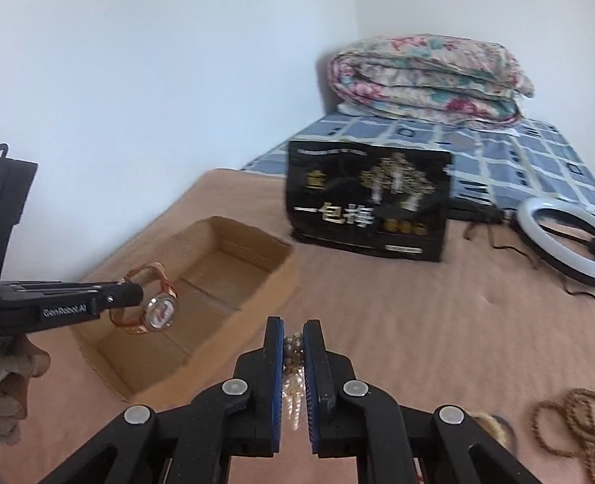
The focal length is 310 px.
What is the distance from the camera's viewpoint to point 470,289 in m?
0.363

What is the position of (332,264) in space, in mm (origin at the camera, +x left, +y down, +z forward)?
(-49, 31, 436)

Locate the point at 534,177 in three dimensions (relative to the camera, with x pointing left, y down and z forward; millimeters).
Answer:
(-610, -165, 626)

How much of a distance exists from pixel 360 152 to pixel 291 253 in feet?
0.541

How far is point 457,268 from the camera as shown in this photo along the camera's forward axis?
1.307 feet

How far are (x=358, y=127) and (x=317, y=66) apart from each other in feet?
1.005

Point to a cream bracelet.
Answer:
(495, 425)

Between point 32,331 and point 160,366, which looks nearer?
point 32,331

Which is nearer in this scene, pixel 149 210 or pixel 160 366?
pixel 160 366

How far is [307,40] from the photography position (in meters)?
0.939

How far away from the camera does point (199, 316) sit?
0.370 m

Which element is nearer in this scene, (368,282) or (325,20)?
(368,282)

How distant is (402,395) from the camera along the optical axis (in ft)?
0.872

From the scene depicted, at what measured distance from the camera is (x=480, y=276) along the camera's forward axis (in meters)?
0.379

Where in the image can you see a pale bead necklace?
[293,380]

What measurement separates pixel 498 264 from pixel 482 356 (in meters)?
0.170

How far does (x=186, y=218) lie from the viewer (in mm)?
577

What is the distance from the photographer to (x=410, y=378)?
279mm

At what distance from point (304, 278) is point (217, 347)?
0.166 m

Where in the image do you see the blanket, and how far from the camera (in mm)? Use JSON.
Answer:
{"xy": [437, 324], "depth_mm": 328}
